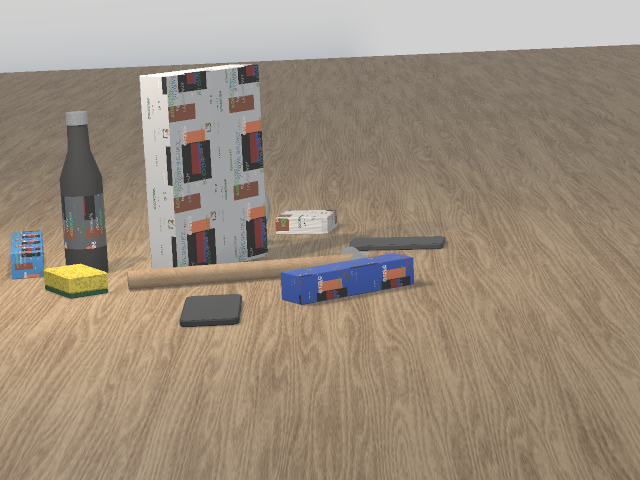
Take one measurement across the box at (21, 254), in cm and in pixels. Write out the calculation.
Physical size ≈ 4.6 cm
Edges: (10, 256), (43, 253)
Size in the image = √((43 − 10)² + (256 − 253)²) = 33 px
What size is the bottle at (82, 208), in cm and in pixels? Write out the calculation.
Physical size ≈ 21.7 cm
Edges: (76, 111), (86, 265)
Size in the image = √((86 − 76)² + (265 − 111)²) = 154 px
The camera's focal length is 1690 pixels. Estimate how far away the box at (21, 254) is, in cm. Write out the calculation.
Depth = focal length × physical size / size in the image = 1690 × 4.6 / 33 = 235.6 cm
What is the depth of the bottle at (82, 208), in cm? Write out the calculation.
Depth = focal length × physical size / size in the image = 1690 × 21.7 / 154 = 238.1 cm
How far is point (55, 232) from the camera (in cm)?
279.6
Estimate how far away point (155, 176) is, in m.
2.339
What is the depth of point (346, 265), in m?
2.191
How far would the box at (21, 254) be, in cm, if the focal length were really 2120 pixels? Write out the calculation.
Depth = focal length × physical size / size in the image = 2120 × 4.6 / 33 = 295.5 cm
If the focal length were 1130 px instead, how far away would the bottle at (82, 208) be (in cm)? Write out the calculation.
Depth = focal length × physical size / size in the image = 1130 × 21.7 / 154 = 159.2 cm
